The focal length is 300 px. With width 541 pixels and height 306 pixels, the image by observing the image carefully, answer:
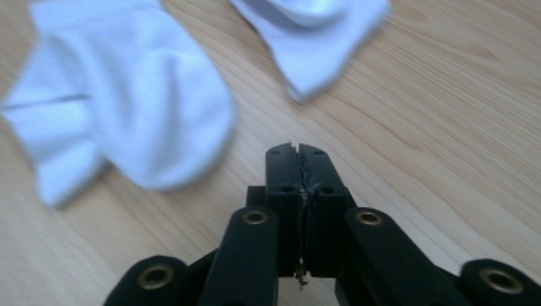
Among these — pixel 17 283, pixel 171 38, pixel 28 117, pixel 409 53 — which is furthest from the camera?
pixel 409 53

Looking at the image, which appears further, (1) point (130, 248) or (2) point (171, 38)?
(2) point (171, 38)

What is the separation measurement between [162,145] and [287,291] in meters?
0.084

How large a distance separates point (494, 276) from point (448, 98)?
0.143 m

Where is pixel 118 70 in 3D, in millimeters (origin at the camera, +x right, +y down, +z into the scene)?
(-79, -43, 156)

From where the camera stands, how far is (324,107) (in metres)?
0.164

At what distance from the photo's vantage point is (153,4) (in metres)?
0.189

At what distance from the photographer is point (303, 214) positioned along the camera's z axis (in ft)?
0.254

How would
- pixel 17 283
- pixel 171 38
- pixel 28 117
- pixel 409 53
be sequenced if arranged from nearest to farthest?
pixel 17 283 < pixel 28 117 < pixel 171 38 < pixel 409 53

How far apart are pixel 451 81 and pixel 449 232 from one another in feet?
0.308

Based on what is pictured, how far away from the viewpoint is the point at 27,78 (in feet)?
0.496

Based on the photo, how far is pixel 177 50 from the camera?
0.164m

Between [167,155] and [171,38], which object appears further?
[171,38]

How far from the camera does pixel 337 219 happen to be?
75mm

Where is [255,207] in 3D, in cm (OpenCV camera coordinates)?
(-0.4, 1.4, 7.5)

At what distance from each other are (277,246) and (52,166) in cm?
12.4

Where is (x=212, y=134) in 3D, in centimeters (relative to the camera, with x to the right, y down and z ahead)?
(-2.8, -0.9, 14.6)

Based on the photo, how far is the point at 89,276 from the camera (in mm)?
116

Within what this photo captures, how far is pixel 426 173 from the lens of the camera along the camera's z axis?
15.0 cm

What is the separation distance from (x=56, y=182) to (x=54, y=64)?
0.223ft

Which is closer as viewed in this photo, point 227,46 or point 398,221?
point 398,221

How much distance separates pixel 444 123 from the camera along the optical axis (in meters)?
0.166

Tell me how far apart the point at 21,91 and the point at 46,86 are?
1.2 centimetres
